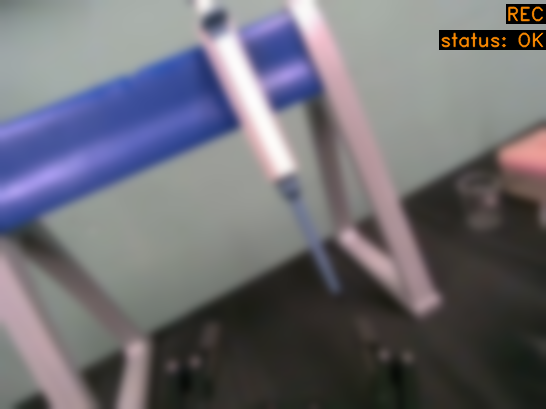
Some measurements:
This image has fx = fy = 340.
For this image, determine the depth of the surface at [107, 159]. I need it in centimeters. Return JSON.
{"result_cm": 25.1}
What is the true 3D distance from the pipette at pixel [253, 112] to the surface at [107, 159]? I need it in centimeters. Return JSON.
{"result_cm": 11.7}
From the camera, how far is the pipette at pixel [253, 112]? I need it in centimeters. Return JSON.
{"result_cm": 22.7}
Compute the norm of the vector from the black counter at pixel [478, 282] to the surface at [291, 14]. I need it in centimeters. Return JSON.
{"result_cm": 26.0}
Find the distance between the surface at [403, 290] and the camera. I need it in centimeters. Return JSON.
{"result_cm": 28.6}
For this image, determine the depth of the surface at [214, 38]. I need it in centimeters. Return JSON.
{"result_cm": 22.5}
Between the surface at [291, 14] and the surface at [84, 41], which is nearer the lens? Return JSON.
{"result": "surface at [291, 14]"}
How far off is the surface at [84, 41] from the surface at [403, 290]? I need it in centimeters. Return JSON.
{"result_cm": 59.4}
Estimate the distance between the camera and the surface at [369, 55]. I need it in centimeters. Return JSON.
{"result_cm": 67.4}
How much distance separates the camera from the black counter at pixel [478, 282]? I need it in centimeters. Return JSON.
{"result_cm": 27.6}
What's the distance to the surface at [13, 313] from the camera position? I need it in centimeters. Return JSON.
{"result_cm": 24.1}
